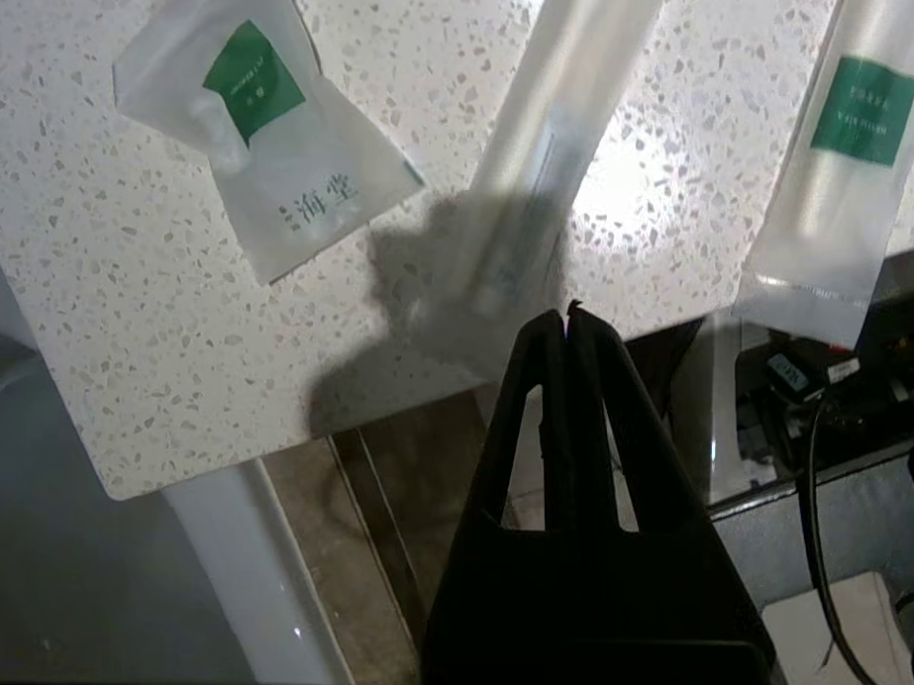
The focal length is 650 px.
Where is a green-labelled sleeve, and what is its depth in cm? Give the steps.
Position in the image: (835, 168)
Edges: (793, 137), (906, 177)
Size in pixels = sqrt((906 - 793)^2 + (177 - 137)^2) = 120 px
Physical size: about 3.8 cm
Depth = focal length * physical size / size in pixels = 650 * 3.8 / 120 = 20.6 cm
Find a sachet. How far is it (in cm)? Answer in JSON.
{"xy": [275, 149], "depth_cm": 20.0}
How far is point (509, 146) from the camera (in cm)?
22.0
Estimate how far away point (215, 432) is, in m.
0.250
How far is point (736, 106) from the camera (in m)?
0.214
